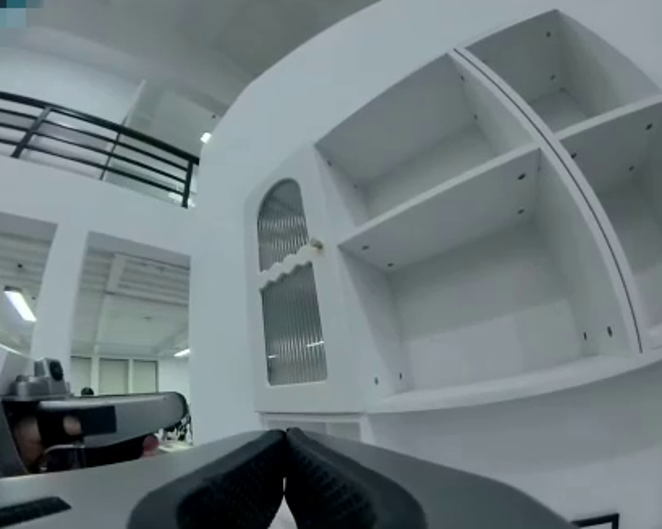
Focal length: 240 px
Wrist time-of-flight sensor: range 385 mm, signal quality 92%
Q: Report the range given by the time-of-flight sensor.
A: The time-of-flight sensor gives a range of 385 mm.
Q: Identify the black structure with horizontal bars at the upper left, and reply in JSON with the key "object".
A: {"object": "railing"}
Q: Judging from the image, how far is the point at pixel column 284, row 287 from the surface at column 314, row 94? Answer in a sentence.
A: The surface at column 314, row 94 lies at a distance from the point at pixel column 284, row 287 of about 115.7 cm.
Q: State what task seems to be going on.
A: The gripper is held near an empty white wall cabinet, perhaps to open its door or place something on a shelf, but the exact task isn't clear.
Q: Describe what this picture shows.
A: A wide-angle wrist view shows dark gripper jaws in front of a white wall cabinet with open shelves and a ribbed-glass door, with a black-railed balcony and a bright room off to the left.
